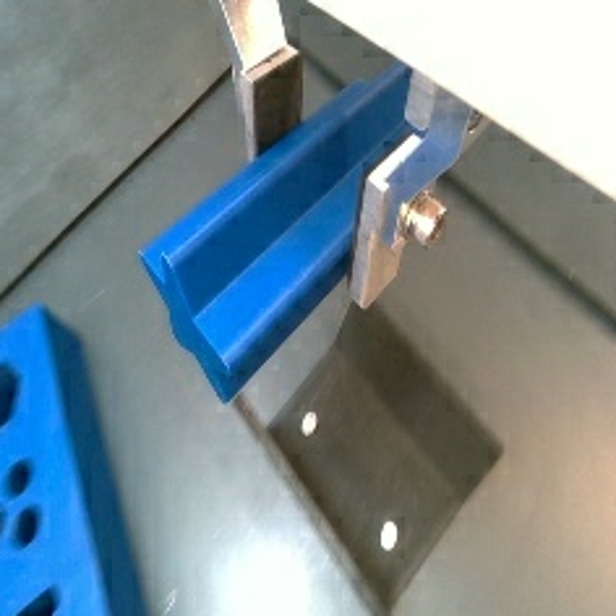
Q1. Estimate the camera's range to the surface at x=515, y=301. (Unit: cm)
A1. It's 31.2cm away.

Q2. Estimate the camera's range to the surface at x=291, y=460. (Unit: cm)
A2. It's 28.6cm away.

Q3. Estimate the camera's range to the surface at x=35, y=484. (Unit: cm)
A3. It's 26.0cm away.

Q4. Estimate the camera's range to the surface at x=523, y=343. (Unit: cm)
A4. It's 30.1cm away.

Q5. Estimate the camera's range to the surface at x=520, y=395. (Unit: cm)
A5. It's 28.9cm away.

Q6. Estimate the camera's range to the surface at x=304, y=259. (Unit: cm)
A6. It's 12.7cm away.

